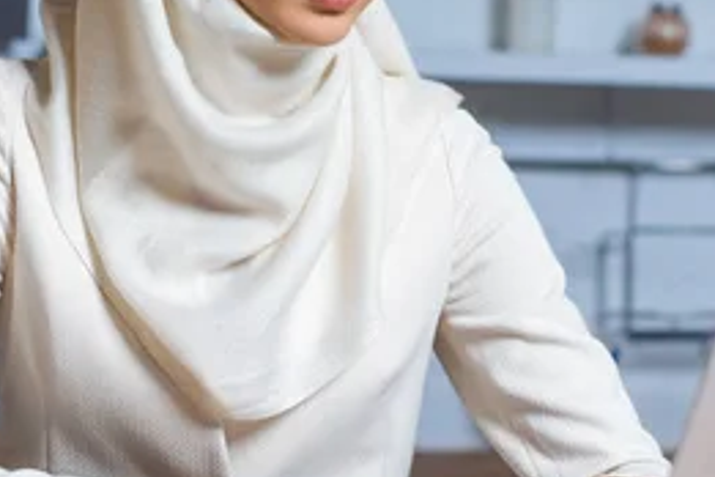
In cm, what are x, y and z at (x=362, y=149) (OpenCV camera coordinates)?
(0, -7, 167)

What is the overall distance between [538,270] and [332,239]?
19 cm

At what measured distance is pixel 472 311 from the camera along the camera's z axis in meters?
1.74

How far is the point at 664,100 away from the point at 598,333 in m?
0.41

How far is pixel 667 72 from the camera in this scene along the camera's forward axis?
3.35 meters

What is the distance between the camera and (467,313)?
174 cm

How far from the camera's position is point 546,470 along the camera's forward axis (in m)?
1.66

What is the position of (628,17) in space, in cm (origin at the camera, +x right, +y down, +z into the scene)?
(46, -37, 359)

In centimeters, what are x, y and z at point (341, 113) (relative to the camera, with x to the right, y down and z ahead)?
(-1, -10, 167)

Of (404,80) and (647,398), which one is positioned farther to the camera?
(647,398)

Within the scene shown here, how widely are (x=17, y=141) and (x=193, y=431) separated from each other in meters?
0.26

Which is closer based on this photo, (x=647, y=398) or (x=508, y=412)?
(x=508, y=412)

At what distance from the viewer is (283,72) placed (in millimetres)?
1624

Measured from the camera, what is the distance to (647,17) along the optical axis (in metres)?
3.52

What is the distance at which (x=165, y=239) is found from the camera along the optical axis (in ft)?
5.25

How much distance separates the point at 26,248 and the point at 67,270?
3 centimetres

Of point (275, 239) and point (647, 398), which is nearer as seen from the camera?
point (275, 239)

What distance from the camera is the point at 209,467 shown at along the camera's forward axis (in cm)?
163

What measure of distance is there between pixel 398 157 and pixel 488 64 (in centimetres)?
160

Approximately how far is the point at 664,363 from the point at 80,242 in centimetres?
216

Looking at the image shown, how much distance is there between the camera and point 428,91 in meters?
1.78
